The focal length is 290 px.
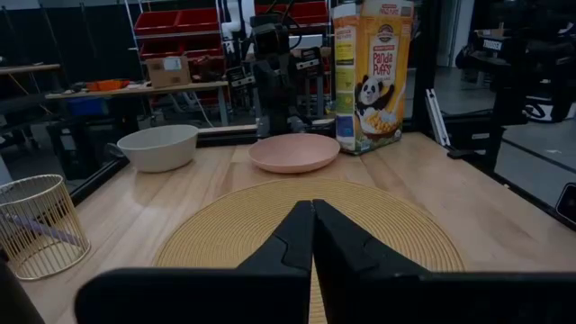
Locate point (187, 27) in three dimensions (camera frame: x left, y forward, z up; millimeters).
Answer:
(1434, 4061, 1925)

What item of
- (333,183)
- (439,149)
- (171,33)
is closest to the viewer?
(333,183)

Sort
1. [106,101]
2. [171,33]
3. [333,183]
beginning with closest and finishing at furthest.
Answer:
[333,183]
[106,101]
[171,33]

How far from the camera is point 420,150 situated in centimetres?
64.3

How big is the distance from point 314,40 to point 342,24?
211.1 centimetres

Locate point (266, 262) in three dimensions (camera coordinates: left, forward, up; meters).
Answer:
(0.005, 0.062, -0.021)

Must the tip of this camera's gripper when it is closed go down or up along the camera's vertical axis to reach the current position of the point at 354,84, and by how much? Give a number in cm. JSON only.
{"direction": "up", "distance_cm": 17.9}

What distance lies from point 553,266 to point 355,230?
1.208ft

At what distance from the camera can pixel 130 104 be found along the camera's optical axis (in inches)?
117.03

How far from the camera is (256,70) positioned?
1.829 ft

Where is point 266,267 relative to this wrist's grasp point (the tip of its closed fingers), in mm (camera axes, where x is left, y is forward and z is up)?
(15, -50, -2)

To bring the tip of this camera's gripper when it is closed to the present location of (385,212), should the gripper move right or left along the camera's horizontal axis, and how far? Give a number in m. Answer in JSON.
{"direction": "right", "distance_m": 0.129}

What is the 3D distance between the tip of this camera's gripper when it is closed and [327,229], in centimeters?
2.8

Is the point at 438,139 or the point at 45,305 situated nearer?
the point at 45,305

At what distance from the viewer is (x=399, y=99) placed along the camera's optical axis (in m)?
0.667

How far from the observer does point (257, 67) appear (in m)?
0.554

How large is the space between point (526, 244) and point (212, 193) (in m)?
0.457

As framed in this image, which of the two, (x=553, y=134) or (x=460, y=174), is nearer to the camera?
(x=460, y=174)

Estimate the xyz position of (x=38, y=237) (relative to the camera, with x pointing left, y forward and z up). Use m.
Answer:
(0.351, 0.402, -0.101)

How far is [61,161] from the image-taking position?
2.701m

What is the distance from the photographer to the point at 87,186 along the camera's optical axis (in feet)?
1.799

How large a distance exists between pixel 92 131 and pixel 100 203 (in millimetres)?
2633

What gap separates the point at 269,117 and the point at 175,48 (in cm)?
403.4

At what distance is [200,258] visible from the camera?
35.7 centimetres

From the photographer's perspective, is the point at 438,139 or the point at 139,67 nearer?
the point at 438,139

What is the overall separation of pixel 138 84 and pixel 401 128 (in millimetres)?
2922

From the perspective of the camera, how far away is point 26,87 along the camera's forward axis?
3.246 metres
